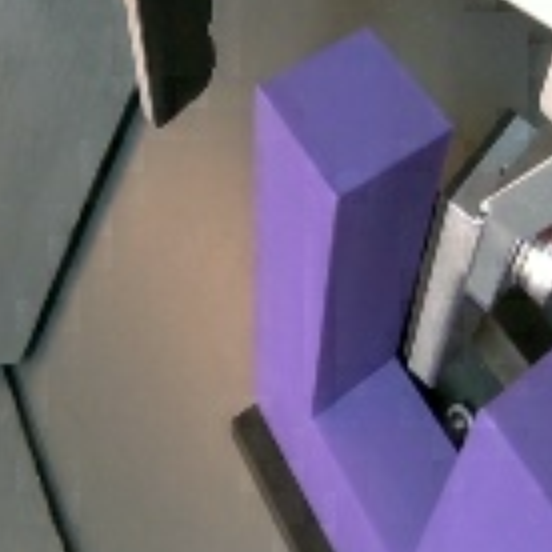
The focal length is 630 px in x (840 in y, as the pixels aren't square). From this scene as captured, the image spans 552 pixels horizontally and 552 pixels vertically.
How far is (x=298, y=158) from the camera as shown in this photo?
0.129 metres

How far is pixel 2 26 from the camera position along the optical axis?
300mm

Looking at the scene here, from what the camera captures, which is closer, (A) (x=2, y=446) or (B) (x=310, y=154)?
(B) (x=310, y=154)

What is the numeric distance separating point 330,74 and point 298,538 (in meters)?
0.108

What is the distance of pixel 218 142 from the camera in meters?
0.276

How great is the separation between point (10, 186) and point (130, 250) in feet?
0.238

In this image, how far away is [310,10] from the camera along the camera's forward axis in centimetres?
24.9

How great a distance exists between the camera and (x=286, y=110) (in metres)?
0.132

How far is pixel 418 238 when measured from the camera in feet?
0.491

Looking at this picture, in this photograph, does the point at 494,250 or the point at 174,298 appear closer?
the point at 494,250

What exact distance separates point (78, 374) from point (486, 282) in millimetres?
263

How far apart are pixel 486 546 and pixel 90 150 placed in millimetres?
256

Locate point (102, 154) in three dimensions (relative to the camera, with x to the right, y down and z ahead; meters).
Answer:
(-0.088, -0.046, 0.315)

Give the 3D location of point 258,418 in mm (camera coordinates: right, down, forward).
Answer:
(-6, 37, 212)

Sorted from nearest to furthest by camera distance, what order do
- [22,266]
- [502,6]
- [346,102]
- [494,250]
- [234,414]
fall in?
[494,250] < [346,102] < [502,6] < [234,414] < [22,266]

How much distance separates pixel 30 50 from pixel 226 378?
6.11 inches

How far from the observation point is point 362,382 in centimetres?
17.8

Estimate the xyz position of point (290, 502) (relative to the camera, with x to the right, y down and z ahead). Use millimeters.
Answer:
(4, 55, 198)

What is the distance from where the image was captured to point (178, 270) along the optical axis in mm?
287

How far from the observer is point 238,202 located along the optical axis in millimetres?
266

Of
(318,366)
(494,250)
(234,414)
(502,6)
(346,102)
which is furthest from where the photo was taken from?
(234,414)

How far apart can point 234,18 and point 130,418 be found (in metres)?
0.149

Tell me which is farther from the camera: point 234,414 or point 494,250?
point 234,414
